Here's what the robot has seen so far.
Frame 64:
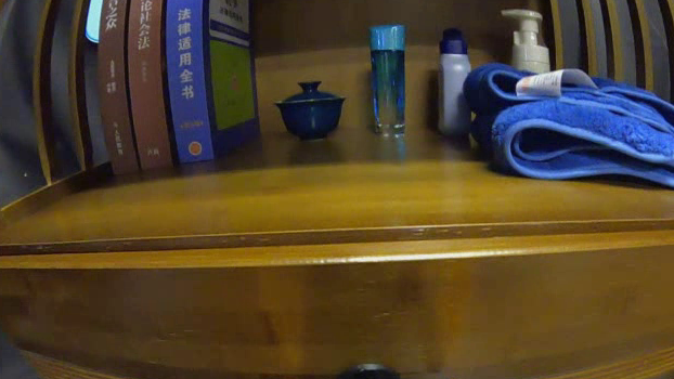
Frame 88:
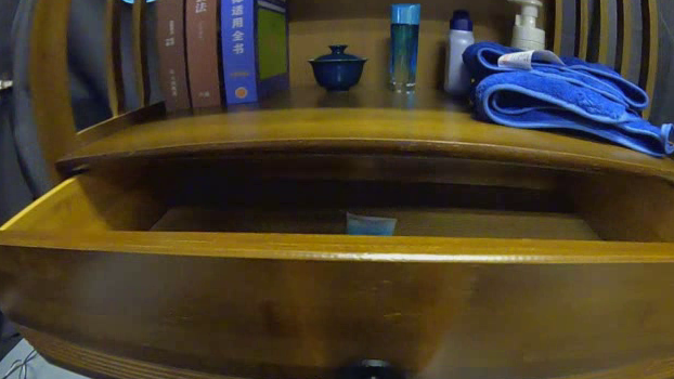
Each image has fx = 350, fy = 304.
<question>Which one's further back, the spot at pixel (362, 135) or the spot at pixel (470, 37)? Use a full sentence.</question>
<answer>Comparing the spot at pixel (362, 135) with the spot at pixel (470, 37), the object at greater depth is the spot at pixel (470, 37).</answer>
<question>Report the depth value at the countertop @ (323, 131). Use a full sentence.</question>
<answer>The z-distance from the camera to the countertop @ (323, 131) is 0.230 m.</answer>
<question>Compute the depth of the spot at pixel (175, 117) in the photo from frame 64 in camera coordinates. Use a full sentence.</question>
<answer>Measured from the camera, the spot at pixel (175, 117) in the photo from frame 64 is 0.329 m away.</answer>
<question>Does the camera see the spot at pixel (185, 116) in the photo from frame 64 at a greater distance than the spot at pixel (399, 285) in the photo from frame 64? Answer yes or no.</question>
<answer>Yes</answer>
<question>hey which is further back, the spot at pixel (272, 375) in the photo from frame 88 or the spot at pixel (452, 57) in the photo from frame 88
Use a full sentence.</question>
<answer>Between the spot at pixel (272, 375) in the photo from frame 88 and the spot at pixel (452, 57) in the photo from frame 88, the greater distance from the camera belongs to the spot at pixel (452, 57) in the photo from frame 88.</answer>
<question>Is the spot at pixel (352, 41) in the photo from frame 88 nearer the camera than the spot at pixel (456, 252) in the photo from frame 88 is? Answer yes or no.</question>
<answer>No</answer>
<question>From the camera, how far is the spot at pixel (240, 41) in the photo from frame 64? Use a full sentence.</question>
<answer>The distance from the camera to the spot at pixel (240, 41) in the photo from frame 64 is 0.425 m.</answer>
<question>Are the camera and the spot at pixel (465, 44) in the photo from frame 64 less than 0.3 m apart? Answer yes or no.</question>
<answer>No</answer>
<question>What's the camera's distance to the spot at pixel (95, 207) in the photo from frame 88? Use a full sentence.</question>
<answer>The range from the camera to the spot at pixel (95, 207) in the photo from frame 88 is 0.265 m.</answer>
